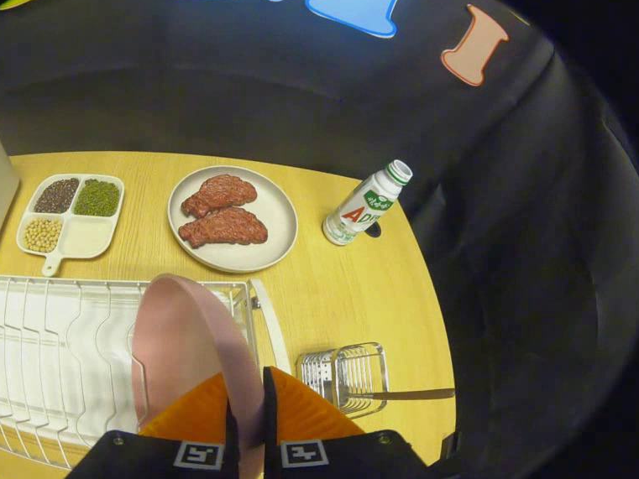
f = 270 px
Relative to the camera, the surface at (421,411) sits at a depth of 37.1 centimetres.
The surface at (44,226) appears at a camera distance of 23.4 centimetres.
The camera's distance to the surface at (144,327) comes out to 18.8 centimetres.
From the lens, the surface at (264,266) is about 37.0 centimetres away.
